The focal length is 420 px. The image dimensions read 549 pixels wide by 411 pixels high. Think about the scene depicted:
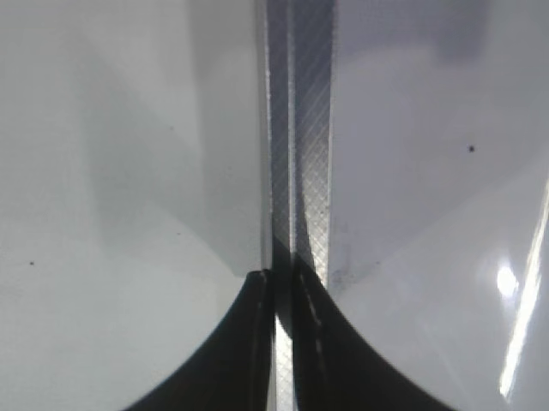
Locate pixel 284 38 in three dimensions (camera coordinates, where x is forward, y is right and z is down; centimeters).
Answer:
(9.7, 0.2, -3.5)

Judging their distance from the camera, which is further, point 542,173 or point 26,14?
point 542,173

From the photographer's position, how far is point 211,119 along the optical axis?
10.5 cm

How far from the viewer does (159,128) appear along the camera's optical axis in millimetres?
104

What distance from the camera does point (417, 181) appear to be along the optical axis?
116 millimetres

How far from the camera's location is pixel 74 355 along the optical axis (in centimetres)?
12.7

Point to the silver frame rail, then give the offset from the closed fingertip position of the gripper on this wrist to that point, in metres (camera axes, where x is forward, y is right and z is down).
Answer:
[300, 170], offset (-0.012, 0.004, -0.041)

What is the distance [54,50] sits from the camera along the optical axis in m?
0.095

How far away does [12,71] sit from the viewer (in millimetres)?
95

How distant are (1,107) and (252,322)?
75 millimetres

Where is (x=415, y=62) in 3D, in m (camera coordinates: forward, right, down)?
(0.103, 0.034, -0.031)

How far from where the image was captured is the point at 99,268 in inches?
4.59

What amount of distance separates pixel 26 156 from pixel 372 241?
0.093 m

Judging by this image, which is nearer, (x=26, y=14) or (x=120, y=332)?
(x=26, y=14)

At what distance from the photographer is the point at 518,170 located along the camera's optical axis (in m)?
0.118

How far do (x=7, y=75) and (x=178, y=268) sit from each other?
0.206 ft

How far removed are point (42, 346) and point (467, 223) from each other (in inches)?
5.07
